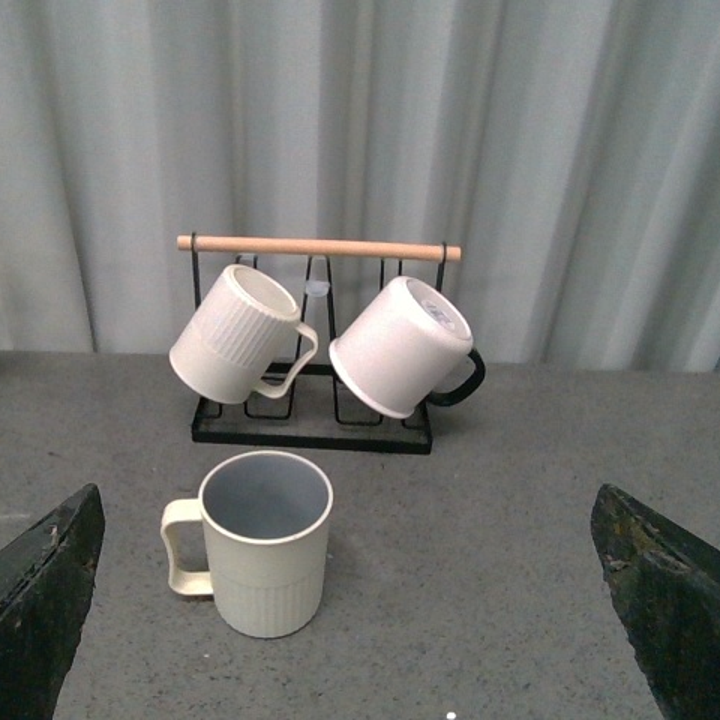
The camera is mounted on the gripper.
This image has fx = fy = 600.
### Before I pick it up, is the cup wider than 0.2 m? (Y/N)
N

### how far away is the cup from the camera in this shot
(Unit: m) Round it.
0.34

